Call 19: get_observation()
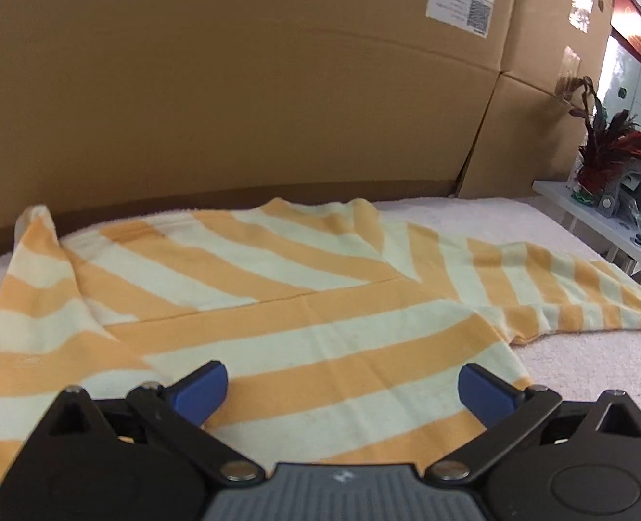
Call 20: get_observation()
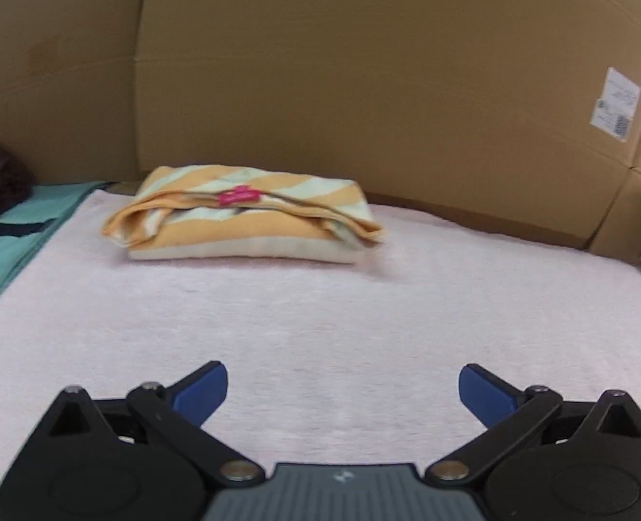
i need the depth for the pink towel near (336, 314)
0.257 m
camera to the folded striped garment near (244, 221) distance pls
0.289 m
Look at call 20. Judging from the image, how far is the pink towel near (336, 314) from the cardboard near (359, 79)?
0.245 m
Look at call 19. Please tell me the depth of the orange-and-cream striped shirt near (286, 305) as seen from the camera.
0.199 m
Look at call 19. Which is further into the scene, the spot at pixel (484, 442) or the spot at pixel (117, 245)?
The spot at pixel (117, 245)
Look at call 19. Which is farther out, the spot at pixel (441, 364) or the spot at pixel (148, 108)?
The spot at pixel (148, 108)
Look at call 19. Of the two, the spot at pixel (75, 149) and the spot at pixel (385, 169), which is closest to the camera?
The spot at pixel (75, 149)
